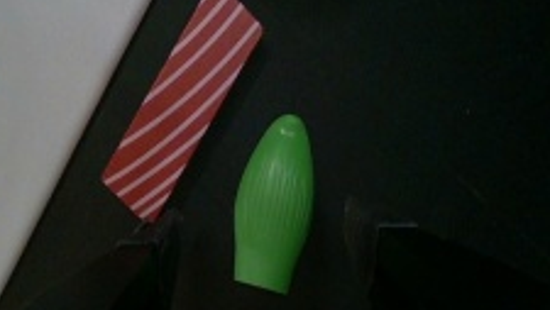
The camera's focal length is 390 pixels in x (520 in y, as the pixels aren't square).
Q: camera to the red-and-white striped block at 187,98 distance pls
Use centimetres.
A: Approximately 15.8 centimetres.
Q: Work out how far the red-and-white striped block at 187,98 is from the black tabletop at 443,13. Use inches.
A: Approximately 4.6 inches.
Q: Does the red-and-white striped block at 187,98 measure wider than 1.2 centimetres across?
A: Yes.
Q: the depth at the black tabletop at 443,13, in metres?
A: Approximately 0.169 metres.
